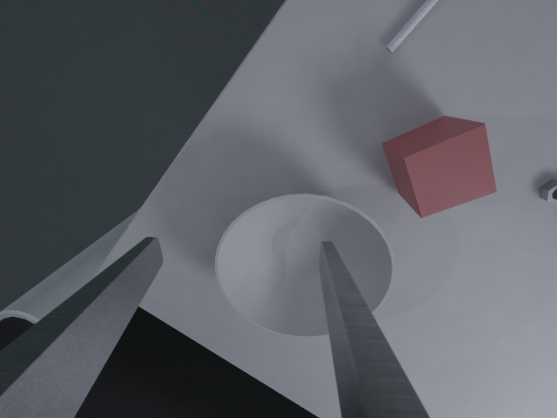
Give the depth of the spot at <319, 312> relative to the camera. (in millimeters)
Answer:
294 mm
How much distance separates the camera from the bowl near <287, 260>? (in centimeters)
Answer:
30.3 cm
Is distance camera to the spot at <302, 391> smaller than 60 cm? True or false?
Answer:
true
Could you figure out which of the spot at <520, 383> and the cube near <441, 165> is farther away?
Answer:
the spot at <520, 383>
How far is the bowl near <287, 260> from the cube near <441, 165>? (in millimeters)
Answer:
184 mm
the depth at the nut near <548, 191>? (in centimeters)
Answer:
23.6 cm
